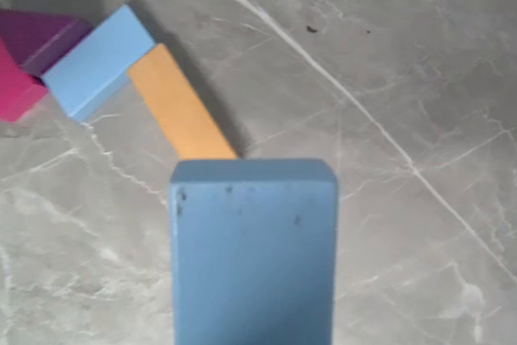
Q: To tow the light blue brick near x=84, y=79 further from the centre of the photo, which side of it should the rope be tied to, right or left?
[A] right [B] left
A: [B]
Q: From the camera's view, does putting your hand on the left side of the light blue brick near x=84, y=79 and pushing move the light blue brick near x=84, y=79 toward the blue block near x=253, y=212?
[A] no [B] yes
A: [B]
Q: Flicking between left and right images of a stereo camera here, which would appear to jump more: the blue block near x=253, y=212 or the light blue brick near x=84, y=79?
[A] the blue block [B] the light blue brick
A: [A]
